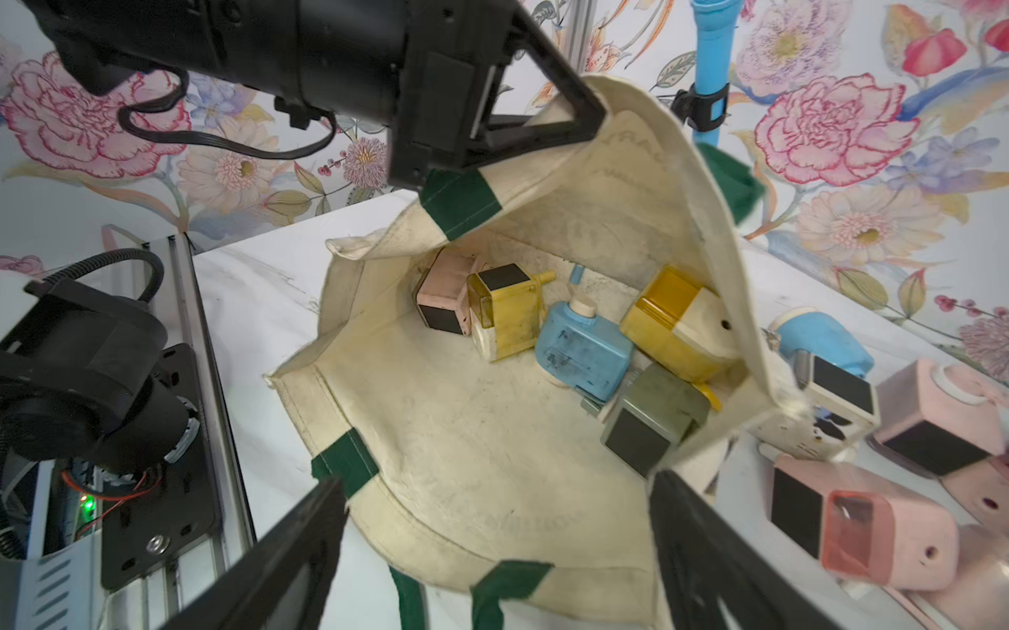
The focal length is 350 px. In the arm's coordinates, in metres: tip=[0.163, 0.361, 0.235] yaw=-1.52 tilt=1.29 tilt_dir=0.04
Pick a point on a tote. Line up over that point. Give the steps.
Tote: at (495, 504)
Where the gripper would land: (484, 627)
Error right in the picture: about 0.008 m
Error up in the picture: about 0.070 m
Picture right, in the arm's axes = (cos(yaw), sin(yaw)) = (cos(-1.52), sin(-1.52)) = (0.051, -0.999)
Picture up, in the arm's axes = (-sin(yaw), cos(yaw)) = (0.999, 0.051)
Move = error right * picture right + error up * picture up = 0.008 * (0.051, -0.999) + 0.070 * (0.999, 0.051) = (0.070, -0.004) m
Goal = tip + move = (0.163, 0.361) + (0.070, -0.004) = (0.233, 0.357) m
Length of the move = sqrt(0.070^2 + (-0.004)^2) = 0.070 m
Lined up already (within 0.02 m)? 0.070 >= 0.02, so no
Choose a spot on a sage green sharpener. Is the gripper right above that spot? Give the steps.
Sage green sharpener: at (660, 410)
Where the gripper would land: (484, 627)
Error right in the picture: about 0.138 m
Error up in the picture: about 0.117 m
Picture right, in the arm's axes = (cos(yaw), sin(yaw)) = (cos(-1.52), sin(-1.52)) = (0.051, -0.999)
Picture up, in the arm's axes = (-sin(yaw), cos(yaw)) = (0.999, 0.051)
Move = error right * picture right + error up * picture up = 0.138 * (0.051, -0.999) + 0.117 * (0.999, 0.051) = (0.124, -0.132) m
Goal = tip + move = (0.163, 0.361) + (0.124, -0.132) = (0.287, 0.229) m
Length of the move = sqrt(0.124^2 + (-0.132)^2) = 0.181 m
Lined up (within 0.02 m)? 0.181 >= 0.02, so no
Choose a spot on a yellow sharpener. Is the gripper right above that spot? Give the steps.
Yellow sharpener: at (506, 292)
Where the gripper would land: (484, 627)
Error right in the picture: about 0.015 m
Error up in the picture: about 0.217 m
Picture right, in the arm's axes = (cos(yaw), sin(yaw)) = (cos(-1.52), sin(-1.52)) = (0.051, -0.999)
Picture up, in the arm's axes = (-sin(yaw), cos(yaw)) = (0.999, 0.051)
Move = error right * picture right + error up * picture up = 0.015 * (0.051, -0.999) + 0.217 * (0.999, 0.051) = (0.218, -0.004) m
Goal = tip + move = (0.163, 0.361) + (0.218, -0.004) = (0.381, 0.357) m
Length of the move = sqrt(0.218^2 + (-0.004)^2) = 0.218 m
Lined up (within 0.02 m)? 0.218 >= 0.02, so no
